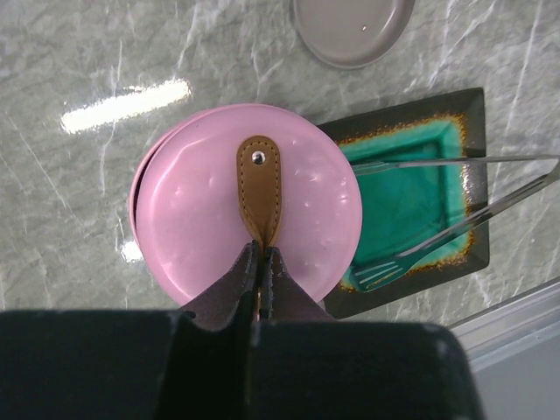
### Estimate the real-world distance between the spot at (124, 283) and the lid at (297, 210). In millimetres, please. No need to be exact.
252 mm

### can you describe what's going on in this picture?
a dark gripper is at a brown strap with a metal stud, over a round pink piece that sits on something else pink. next to it is a green rectangular tray with a dark rim and metal tongs lying across it. part of a round grey dish shows at the top, and everything is on a grey veined surface.

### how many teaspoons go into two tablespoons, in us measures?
six teaspoons

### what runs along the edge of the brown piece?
a line of small stitches

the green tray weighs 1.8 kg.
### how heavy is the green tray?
the green tray weighs 1.8 kg.

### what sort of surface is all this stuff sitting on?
a shiny grey marble-look surface

